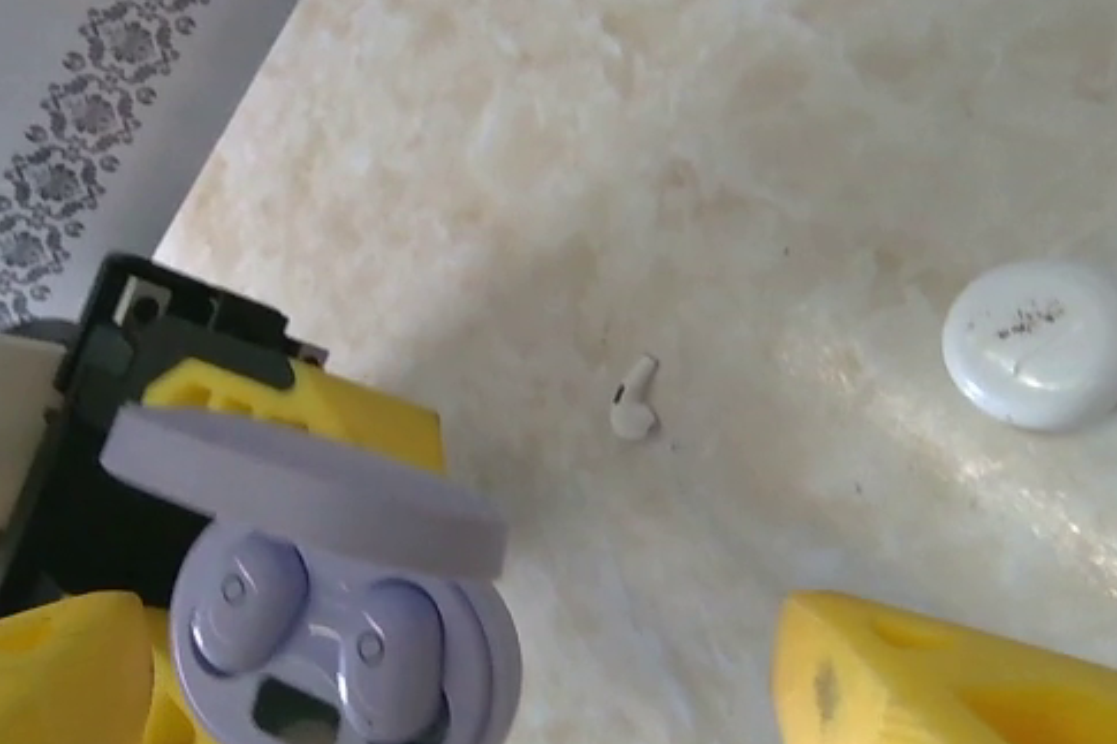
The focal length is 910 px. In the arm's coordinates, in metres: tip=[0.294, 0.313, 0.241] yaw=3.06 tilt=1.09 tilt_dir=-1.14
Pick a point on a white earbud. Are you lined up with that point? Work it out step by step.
White earbud: at (636, 401)
Going straight down, the gripper lands at: (1030, 677)
Offset right in the image ~ -0.110 m
Offset up in the image ~ 0.102 m
Image right, in the arm's axes = (cos(yaw), sin(yaw)) = (cos(3.06), sin(3.06)) = (-0.997, 0.082)
Image up, in the arm's axes = (-sin(yaw), cos(yaw)) = (-0.082, -0.997)
Move = offset right * image right + offset up * image up = -0.110 * (-0.997, 0.082) + 0.102 * (-0.082, -0.997) = (0.101, -0.111) m
New position = tip + move = (0.294, 0.313) + (0.101, -0.111) = (0.395, 0.202) m
Length of the move = sqrt(0.101**2 + (-0.111)**2) = 0.150 m
Lined up (within 0.02 m)? 0.150 >= 0.02, so no
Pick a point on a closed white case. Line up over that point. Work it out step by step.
Closed white case: at (1044, 344)
Going straight down, the gripper lands at: (1030, 677)
Offset right in the image ~ 0.029 m
Offset up in the image ~ 0.084 m
Image right, in the arm's axes = (cos(yaw), sin(yaw)) = (cos(3.06), sin(3.06)) = (-0.997, 0.082)
Image up, in the arm's axes = (-sin(yaw), cos(yaw)) = (-0.082, -0.997)
Move = offset right * image right + offset up * image up = 0.029 * (-0.997, 0.082) + 0.084 * (-0.082, -0.997) = (-0.036, -0.081) m
New position = tip + move = (0.294, 0.313) + (-0.036, -0.081) = (0.258, 0.232) m
Length of the move = sqrt((-0.036)**2 + (-0.081)**2) = 0.089 m
Lined up before the move (within 0.02 m)? 0.089 >= 0.02, so no
